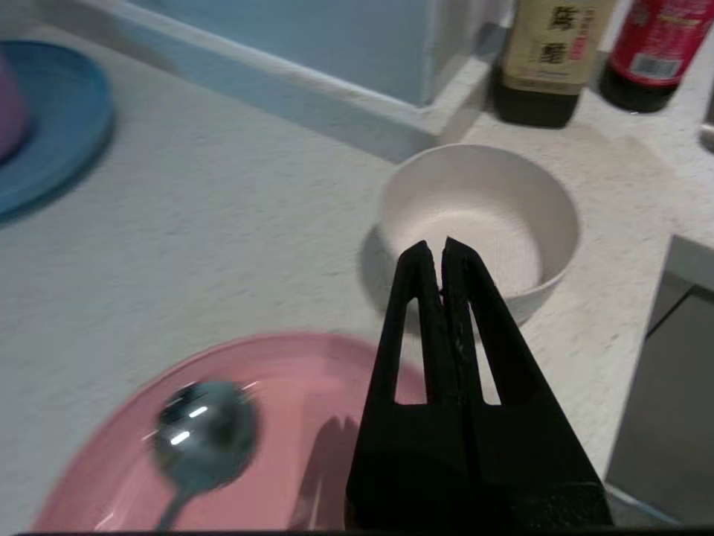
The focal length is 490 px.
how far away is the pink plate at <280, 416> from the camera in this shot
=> 0.25 m.
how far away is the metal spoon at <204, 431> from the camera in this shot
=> 0.23 m.
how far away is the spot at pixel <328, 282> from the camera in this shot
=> 0.31 m.
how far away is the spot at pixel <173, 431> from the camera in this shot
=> 0.23 m.
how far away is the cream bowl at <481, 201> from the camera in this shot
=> 0.33 m.
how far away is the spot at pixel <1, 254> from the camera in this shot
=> 0.34 m.
